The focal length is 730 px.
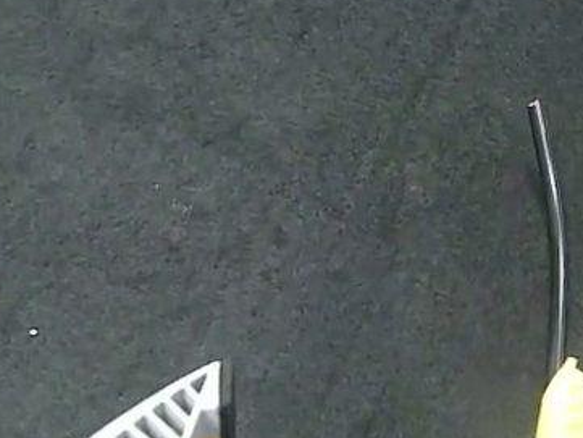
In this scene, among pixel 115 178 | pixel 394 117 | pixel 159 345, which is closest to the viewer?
pixel 159 345

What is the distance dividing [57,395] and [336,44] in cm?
15.6

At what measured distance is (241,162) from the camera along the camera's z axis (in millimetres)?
247

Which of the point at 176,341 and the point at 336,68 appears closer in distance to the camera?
the point at 176,341

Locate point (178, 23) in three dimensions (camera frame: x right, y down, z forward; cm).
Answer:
(-4.1, -7.1, 27.1)

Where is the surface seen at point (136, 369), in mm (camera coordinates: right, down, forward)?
(-45, 44, 212)

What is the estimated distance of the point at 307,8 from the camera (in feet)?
0.916

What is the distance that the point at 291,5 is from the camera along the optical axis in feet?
0.917

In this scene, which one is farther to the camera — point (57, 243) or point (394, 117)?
point (394, 117)

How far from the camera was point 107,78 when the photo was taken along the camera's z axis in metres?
0.258

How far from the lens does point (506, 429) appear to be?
21.3 centimetres

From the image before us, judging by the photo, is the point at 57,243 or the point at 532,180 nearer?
the point at 57,243

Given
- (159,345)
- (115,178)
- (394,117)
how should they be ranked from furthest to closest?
(394,117)
(115,178)
(159,345)

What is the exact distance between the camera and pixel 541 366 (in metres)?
0.223

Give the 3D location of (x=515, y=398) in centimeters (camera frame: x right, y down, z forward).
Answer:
(6.6, 5.3, 21.8)

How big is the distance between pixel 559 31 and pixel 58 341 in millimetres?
212

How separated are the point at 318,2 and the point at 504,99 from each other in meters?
0.077

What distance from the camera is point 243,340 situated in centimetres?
21.8

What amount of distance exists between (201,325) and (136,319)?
20 mm

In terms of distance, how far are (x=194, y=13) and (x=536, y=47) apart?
127mm

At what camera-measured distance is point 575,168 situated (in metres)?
0.257

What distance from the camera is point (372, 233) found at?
238 millimetres

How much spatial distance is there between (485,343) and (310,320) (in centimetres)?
5.4
